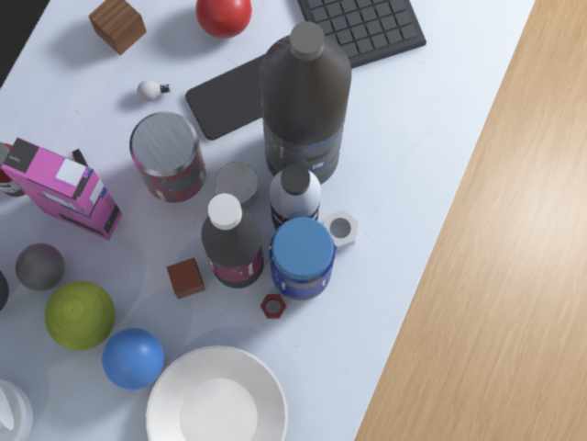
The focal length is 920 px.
Operator: What's the z-distance of the box at [62, 187] from the camera? Round it. Don't use digits.
Robot: Ninety-one centimetres.
Operator: what is distance between the nut at [348, 222] and the box at [62, 187]
Round it. Don't use digits.
Robot: Thirty-three centimetres.
Operator: How far does the camera sit from the spot at [121, 240]? Round it. Don't use digits.
Robot: One hundred seven centimetres.
Operator: The bulb at [151, 90] is how far from the spot at [300, 408]? Round it. Don't use digits.
Robot: Forty-one centimetres.
Operator: Quick sanity check: the spot at [115, 191] more than 50 centimetres out from the camera? Reply YES or NO.
Robot: YES.
Operator: 61 centimetres — is the cube at [185, 278] closer than that to the camera? Reply YES or NO.
Robot: NO.
